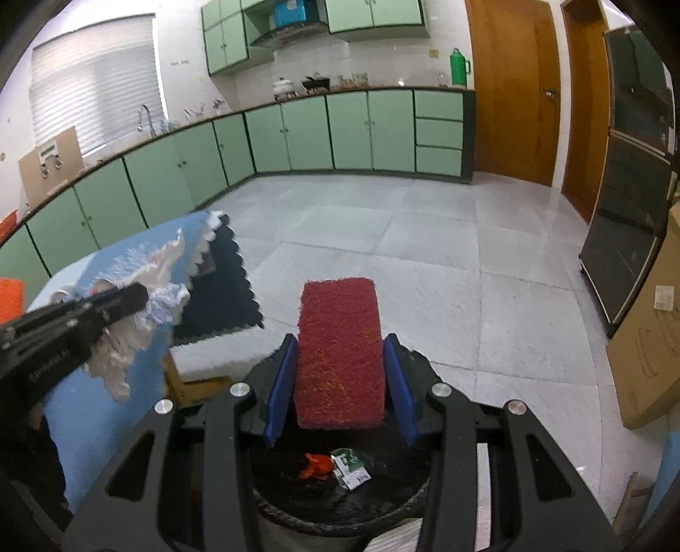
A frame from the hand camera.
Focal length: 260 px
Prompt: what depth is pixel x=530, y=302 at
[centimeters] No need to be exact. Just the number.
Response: 81

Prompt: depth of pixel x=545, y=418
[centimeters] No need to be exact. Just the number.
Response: 47

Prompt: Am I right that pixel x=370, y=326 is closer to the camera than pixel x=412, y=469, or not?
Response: yep

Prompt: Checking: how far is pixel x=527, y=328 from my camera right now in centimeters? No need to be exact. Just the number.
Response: 72

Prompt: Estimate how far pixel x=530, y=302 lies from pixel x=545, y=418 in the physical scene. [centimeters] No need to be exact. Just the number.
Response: 48

